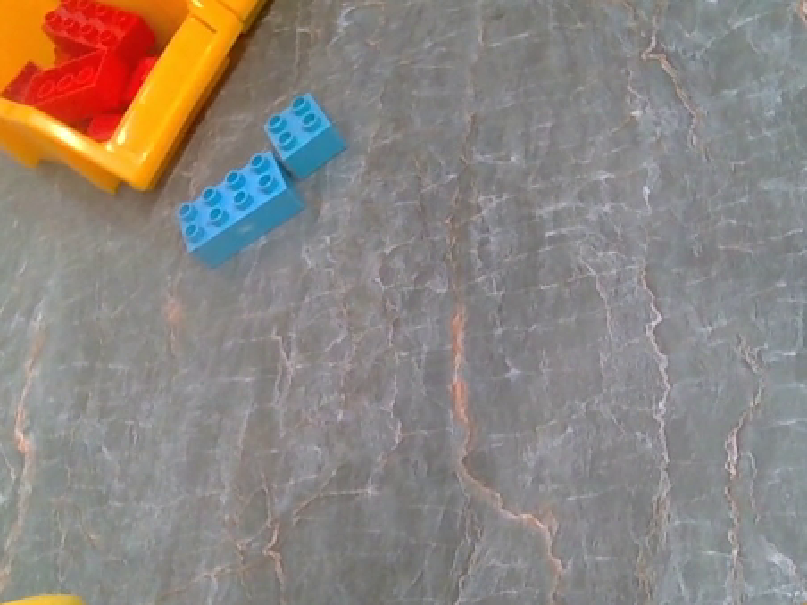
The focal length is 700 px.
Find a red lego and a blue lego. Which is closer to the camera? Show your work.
Red lego: at (79, 90), depth ≈ 41.0 cm
Blue lego: at (306, 140), depth ≈ 36.8 cm
Comparison: 36.8 < 41.0
Closer: blue lego
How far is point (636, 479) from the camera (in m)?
0.263
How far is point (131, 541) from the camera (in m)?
0.338
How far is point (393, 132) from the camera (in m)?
0.374
